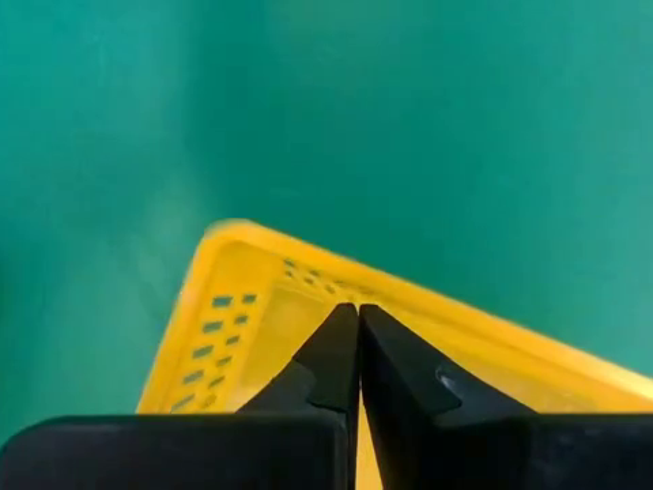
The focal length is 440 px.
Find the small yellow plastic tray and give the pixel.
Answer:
(246, 313)

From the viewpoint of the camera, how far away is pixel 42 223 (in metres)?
0.165

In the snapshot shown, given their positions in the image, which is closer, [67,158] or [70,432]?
[70,432]

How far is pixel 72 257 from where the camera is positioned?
16.6 cm

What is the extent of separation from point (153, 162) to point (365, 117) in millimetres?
83

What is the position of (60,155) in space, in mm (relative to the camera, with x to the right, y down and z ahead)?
(-101, -34, 165)

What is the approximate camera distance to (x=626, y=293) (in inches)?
7.09

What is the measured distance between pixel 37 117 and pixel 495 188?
0.588 ft

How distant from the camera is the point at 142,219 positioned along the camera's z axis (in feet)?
0.549

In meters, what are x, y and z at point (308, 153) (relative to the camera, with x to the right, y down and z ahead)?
(-0.007, -0.036, 0.171)

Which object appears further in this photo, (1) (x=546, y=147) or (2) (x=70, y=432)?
(1) (x=546, y=147)

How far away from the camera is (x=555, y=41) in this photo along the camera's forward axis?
17.4 cm

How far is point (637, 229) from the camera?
180 millimetres

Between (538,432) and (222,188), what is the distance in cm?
15.0

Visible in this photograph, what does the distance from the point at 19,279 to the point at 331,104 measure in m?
0.137

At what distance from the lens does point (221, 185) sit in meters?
0.169

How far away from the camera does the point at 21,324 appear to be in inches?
6.52
